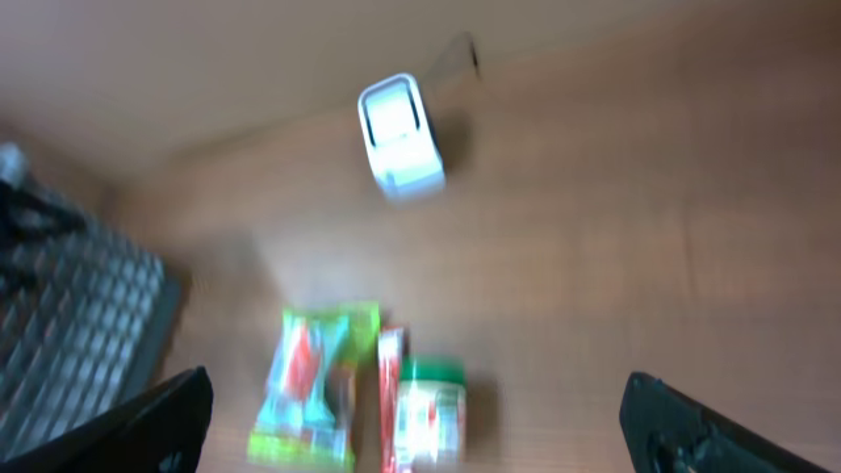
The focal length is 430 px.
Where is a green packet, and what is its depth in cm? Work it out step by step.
Location: (298, 438)
Opposite edges: (269, 374), (356, 390)
Apparent size = sqrt((356 - 269)^2 + (390 - 374)^2) = 88 px
Actual size: about 9.7 cm
Depth = focal length * actual size / apparent size = 430 * 9.7 / 88 = 47.4 cm
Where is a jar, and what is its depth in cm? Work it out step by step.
Location: (430, 415)
Opposite edges: (397, 411), (465, 411)
Apparent size = 465 - 397 = 68 px
Actual size: about 6.2 cm
Depth = focal length * actual size / apparent size = 430 * 6.2 / 68 = 39.2 cm
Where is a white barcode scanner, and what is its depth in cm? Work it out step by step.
Location: (404, 157)
Opposite edges: (382, 81), (415, 196)
Apparent size = sqrt((415 - 382)^2 + (196 - 81)^2) = 120 px
Actual size: about 16.2 cm
Depth = focal length * actual size / apparent size = 430 * 16.2 / 120 = 58.0 cm
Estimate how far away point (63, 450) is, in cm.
6.0
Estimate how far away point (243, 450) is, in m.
0.511
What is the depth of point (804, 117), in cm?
42.1
